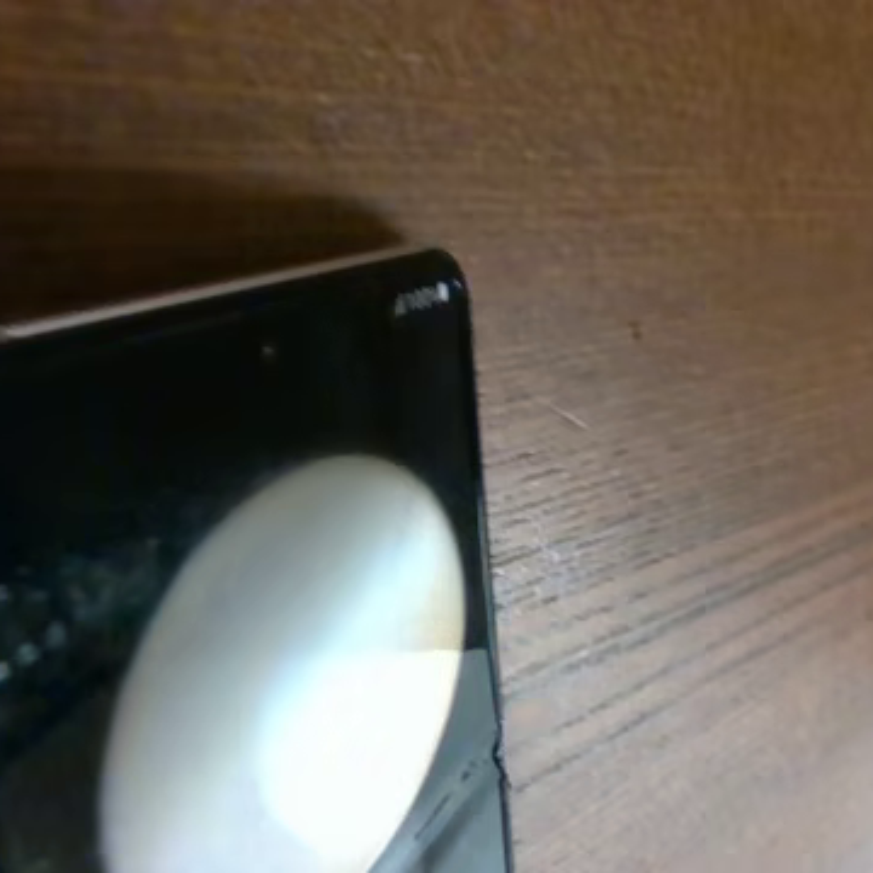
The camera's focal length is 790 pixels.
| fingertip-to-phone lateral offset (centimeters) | left: 4.2 |
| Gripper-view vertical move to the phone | up |
